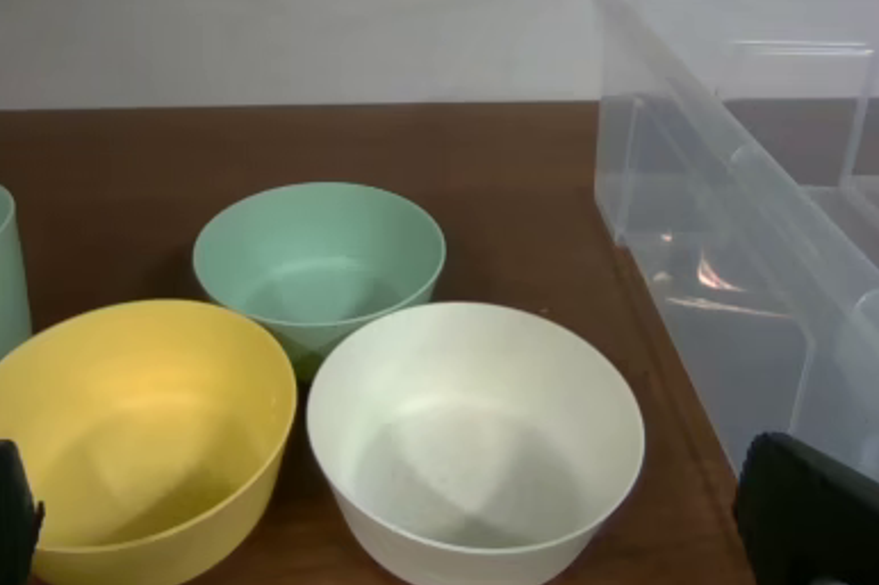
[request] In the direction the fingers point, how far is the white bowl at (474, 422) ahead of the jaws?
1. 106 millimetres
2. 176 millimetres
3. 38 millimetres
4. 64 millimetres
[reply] 2.
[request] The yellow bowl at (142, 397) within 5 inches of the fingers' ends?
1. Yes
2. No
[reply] 2.
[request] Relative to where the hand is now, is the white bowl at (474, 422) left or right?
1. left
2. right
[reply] 2.
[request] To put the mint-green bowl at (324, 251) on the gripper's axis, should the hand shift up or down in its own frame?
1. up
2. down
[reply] 2.
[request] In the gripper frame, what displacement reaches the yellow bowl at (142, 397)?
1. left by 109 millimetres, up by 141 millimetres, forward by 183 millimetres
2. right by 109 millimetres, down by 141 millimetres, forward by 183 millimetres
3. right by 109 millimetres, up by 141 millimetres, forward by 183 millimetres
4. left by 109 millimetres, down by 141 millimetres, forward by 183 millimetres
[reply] 4.
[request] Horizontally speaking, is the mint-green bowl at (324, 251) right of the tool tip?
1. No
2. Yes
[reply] 1.
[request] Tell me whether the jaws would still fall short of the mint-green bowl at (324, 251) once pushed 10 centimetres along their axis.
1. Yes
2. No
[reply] 1.
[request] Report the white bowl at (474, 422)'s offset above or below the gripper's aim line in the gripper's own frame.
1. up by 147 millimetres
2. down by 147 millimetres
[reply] 2.
